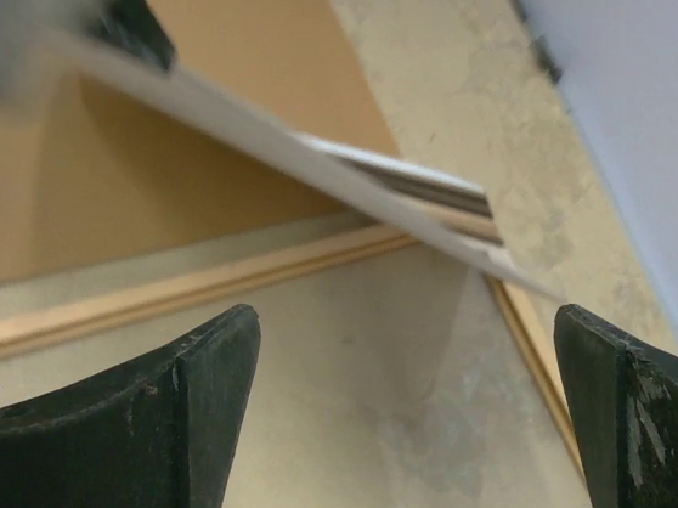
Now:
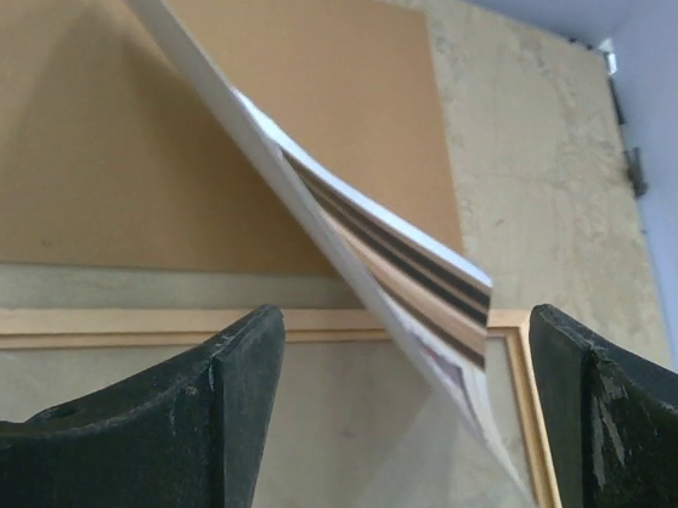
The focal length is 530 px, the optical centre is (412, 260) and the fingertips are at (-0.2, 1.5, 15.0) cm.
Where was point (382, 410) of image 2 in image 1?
[374, 314]
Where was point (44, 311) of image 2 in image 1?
[70, 305]
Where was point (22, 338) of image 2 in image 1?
[60, 331]
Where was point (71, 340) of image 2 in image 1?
[98, 324]
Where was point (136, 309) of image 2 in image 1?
[143, 287]
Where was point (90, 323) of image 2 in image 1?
[107, 306]
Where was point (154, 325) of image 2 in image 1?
[160, 294]
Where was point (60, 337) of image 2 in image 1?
[88, 323]
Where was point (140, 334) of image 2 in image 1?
[151, 305]
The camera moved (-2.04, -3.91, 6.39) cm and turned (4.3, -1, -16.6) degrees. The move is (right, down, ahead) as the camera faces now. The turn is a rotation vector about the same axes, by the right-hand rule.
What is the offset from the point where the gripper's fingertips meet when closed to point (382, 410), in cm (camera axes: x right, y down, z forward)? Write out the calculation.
Match in image 1: (374, 314)
Lens distortion: small
Corrected for the turn = (374, 314) rotated by (-4.3, 1, 16.6) degrees = (363, 342)
Disparity in y = 342 - 410 = -68 px
Pixels from centre = 342 - 260 = 82 px
Depth = (focal length * move down - pixels from centre * move ahead) / disparity = (530 * (-3.91) - 82 * 6.39) / (-68) = (-2072.3 - 523.98) / (-68) = -2596.28 / (-68) = 38.2 cm
Right of the camera = (x - centre x) * depth / focal length = (382 - 412) * 38.2 / 530 = -2.2 cm
Down from the camera = (y - centre y) * depth / focal length = (410 - 260) * 38.2 / 530 = 10.8 cm
Offset = (right, down, depth) - fingertips = (-2.2, 10.8, 38.2) - (-0.2, 1.5, 15.0) = (-2.0, 9.3, 23.2) cm
If I closed now, would that point be between the fingertips? no
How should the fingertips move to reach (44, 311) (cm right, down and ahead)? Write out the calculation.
Match in image 1: (70, 305)
Lens distortion: small
Corrected for the turn = (70, 305) rotated by (-4.3, 1, 16.6) degrees = (78, 246)
Disparity in y = 246 - 311 = -65 px
Pixels from centre = 246 - 260 = -14 px
Depth = (focal length * move down - pixels from centre * move ahead) / disparity = (530 * (-3.91) - (-14) * 6.39) / (-65) = (-2072.3 - (-89.46)) / (-65) = -1982.84 / (-65) = 30.5 cm
Right of the camera ≈ -21.5 cm
Down from the camera ≈ 3.0 cm
Offset = (right, down, depth) - fingertips = (-21.5, 3.0, 30.5) - (-0.2, 1.5, 15.0) = (-21.3, 1.5, 15.5) cm
If I closed now, would that point be between the fingertips? no
